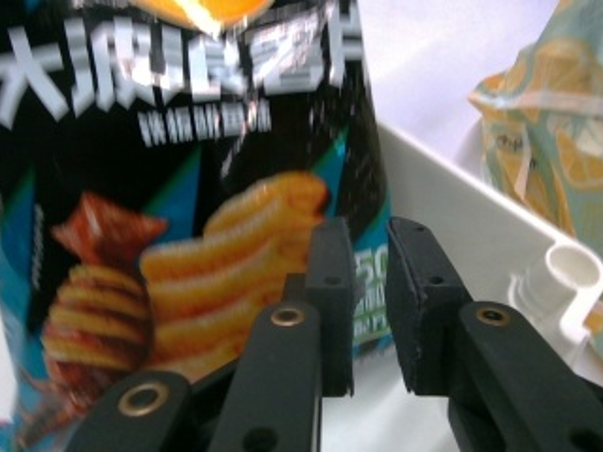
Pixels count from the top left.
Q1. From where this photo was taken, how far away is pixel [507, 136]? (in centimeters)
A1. 24.8 cm.

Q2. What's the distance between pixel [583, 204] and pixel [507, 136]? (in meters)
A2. ~0.084 m

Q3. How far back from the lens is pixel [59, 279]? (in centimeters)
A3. Close to 12.2 cm.

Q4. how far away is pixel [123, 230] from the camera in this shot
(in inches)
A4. It's roughly 4.8 in from the lens.

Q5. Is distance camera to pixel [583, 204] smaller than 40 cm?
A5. yes

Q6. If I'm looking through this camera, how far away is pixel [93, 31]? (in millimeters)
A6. Depth: 113 mm.

